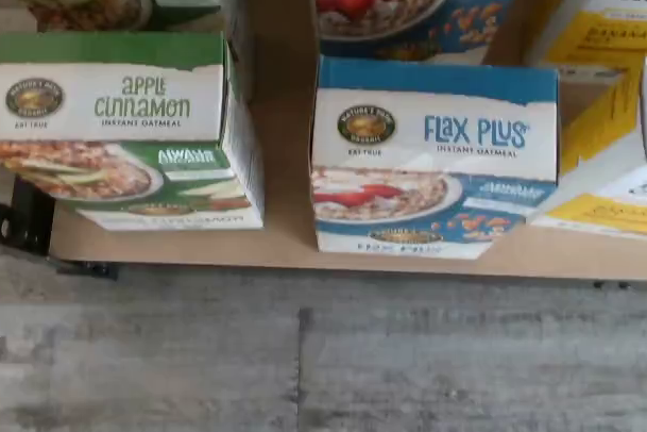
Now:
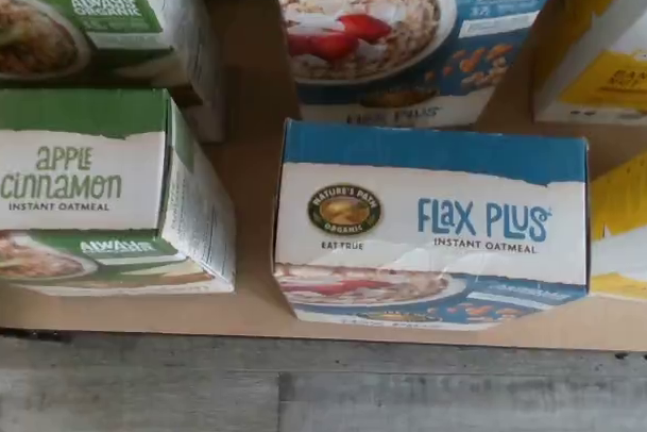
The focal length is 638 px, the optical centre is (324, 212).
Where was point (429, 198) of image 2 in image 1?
[433, 115]
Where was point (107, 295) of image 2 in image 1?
[154, 229]
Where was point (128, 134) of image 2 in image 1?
[194, 66]
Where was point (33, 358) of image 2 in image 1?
[82, 294]
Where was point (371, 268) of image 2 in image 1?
[387, 169]
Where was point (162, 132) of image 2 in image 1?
[220, 65]
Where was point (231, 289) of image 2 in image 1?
[260, 225]
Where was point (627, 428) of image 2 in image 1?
[607, 354]
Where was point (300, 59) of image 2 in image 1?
[325, 16]
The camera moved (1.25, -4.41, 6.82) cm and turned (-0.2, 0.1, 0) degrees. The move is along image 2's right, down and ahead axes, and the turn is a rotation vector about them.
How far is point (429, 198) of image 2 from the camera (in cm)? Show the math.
In image 1: (433, 115)
Lens distortion: small
Without the rotation = (433, 115) rotated by (0.2, -0.1, 0) degrees = (432, 113)
Parallax in y = 113 − 198 = -85 px
Pixels from centre = 113 − 212 = -99 px
Depth = (focal length × move down − pixels from centre × move ahead) ÷ parallax = (638 × (-4.41) − (-99) × 6.82) ÷ (-85) = (-2813.58 − (-675.18)) ÷ (-85) = -2138.4 ÷ (-85) = 25.2 cm
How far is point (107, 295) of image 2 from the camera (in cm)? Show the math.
In image 1: (154, 229)
Lens distortion: small
Without the rotation = (154, 229) rotated by (0.2, -0.1, 0) degrees = (153, 227)
Parallax in y = 227 − 295 = -68 px
Pixels from centre = 227 − 212 = 15 px
Depth = (focal length × move down − pixels from centre × move ahead) ÷ parallax = (638 × (-4.41) − 15 × 6.82) ÷ (-68) = (-2813.58 − 102.3) ÷ (-68) = -2915.88 ÷ (-68) = 42.9 cm
